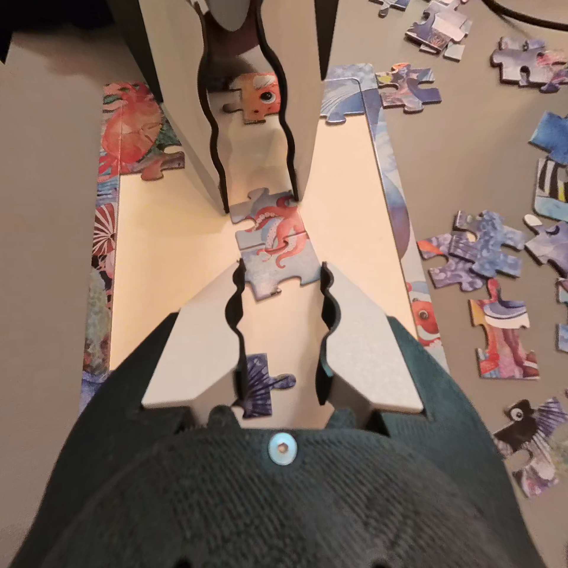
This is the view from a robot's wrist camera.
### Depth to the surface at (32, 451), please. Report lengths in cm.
13.2 cm

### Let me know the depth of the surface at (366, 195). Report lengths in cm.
16.9 cm

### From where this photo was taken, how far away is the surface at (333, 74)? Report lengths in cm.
19.4 cm

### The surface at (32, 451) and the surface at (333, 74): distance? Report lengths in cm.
32.4 cm

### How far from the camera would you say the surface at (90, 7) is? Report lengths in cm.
19.8 cm

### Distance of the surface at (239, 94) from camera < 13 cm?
nope

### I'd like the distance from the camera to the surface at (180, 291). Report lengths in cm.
15.3 cm

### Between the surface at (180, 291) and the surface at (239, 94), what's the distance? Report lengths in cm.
16.2 cm

